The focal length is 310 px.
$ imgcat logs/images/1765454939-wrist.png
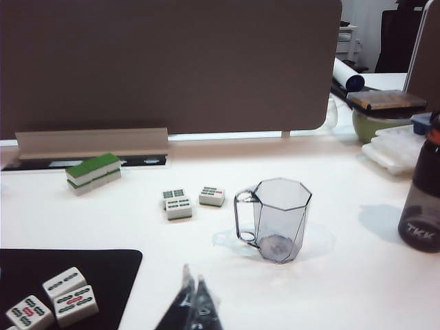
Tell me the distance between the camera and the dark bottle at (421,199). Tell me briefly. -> About 17.9 inches.
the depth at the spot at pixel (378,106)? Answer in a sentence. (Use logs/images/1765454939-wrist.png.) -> It's 28.4 inches away.
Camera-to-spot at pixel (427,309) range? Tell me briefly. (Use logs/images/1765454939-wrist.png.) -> Close to 15.4 inches.
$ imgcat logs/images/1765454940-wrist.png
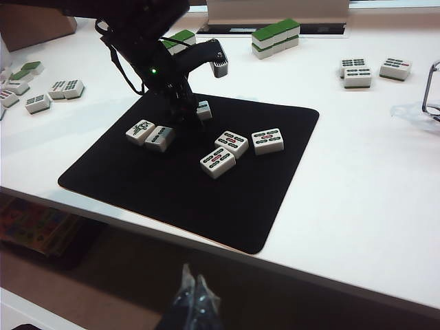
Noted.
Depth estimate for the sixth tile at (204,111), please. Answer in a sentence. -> I'd estimate 21.8 inches.
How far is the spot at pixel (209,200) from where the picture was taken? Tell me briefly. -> Around 17.3 inches.
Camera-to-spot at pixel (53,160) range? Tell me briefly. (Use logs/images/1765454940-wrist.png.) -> Looks like 22.3 inches.
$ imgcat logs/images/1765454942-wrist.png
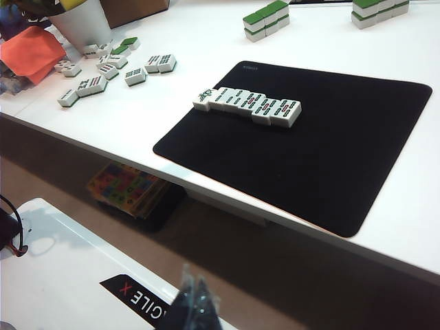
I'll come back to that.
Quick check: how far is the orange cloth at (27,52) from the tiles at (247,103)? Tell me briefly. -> Roughly 28.3 inches in a straight line.
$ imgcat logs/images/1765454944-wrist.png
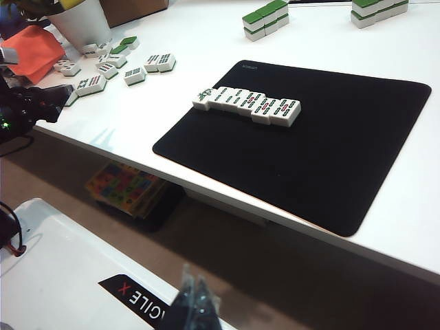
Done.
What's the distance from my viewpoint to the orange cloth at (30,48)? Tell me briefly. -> Close to 34.8 inches.
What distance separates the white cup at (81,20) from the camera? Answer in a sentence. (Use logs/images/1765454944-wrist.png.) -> Its depth is about 34.4 inches.
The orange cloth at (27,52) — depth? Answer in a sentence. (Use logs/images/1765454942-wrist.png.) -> That's 34.6 inches.
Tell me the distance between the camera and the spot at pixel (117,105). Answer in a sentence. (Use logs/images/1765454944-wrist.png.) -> The camera is 27.7 inches from the spot at pixel (117,105).
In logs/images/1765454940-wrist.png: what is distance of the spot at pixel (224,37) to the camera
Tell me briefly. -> Close to 31.5 inches.
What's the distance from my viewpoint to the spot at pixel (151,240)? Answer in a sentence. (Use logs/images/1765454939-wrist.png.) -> Its depth is about 20.0 inches.
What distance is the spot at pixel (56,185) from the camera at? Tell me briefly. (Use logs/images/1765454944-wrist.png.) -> About 74.9 inches.
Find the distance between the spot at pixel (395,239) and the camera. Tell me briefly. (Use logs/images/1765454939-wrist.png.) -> Maybe 19.8 inches.
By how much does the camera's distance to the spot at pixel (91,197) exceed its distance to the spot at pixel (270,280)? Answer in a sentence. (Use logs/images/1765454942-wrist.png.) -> The spot at pixel (91,197) is farther by 23.1 inches.
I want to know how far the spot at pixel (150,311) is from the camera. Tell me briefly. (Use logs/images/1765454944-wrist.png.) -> About 15.0 inches from the camera.
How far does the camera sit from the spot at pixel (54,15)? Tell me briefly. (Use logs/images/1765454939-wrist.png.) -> Around 26.2 inches.
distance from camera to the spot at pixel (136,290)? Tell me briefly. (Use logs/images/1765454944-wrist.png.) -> Looks like 15.9 inches.
